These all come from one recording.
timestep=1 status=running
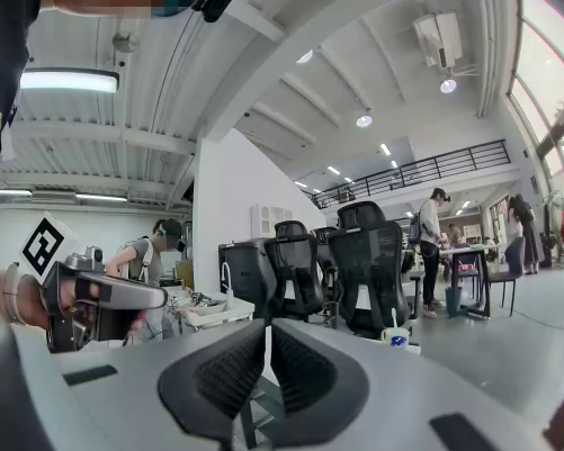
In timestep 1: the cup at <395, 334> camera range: 0.46 meters
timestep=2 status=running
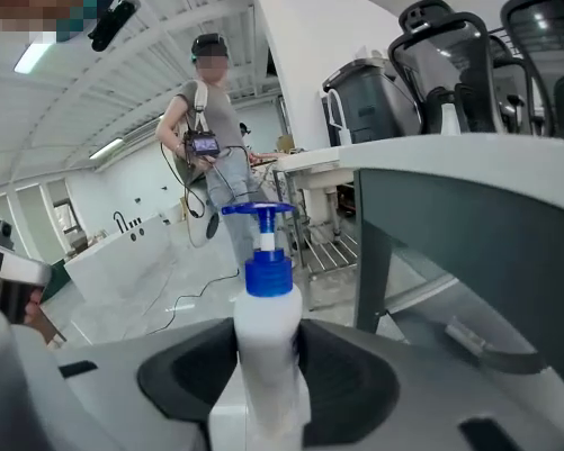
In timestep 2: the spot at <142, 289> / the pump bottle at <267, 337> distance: 2.06 meters
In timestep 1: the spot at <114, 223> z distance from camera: 3.31 meters
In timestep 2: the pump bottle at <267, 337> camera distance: 0.08 meters
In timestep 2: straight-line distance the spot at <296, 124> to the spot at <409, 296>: 1.32 meters
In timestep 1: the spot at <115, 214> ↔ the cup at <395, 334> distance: 5.70 meters
